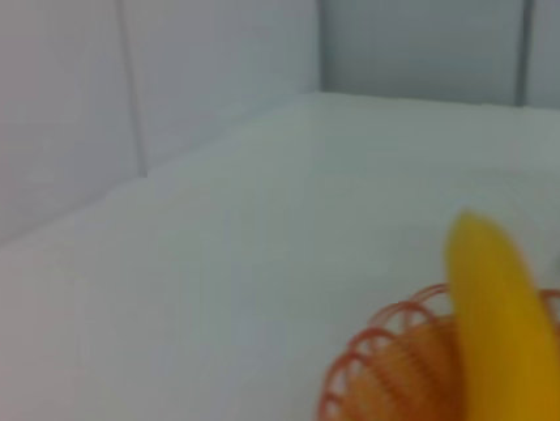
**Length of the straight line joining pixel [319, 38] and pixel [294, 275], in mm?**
595mm

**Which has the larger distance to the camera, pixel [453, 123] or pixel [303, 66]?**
pixel [303, 66]

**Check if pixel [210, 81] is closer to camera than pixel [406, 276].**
no

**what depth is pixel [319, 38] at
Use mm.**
1055mm

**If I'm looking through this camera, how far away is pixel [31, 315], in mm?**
491mm

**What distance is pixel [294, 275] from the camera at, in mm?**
526mm

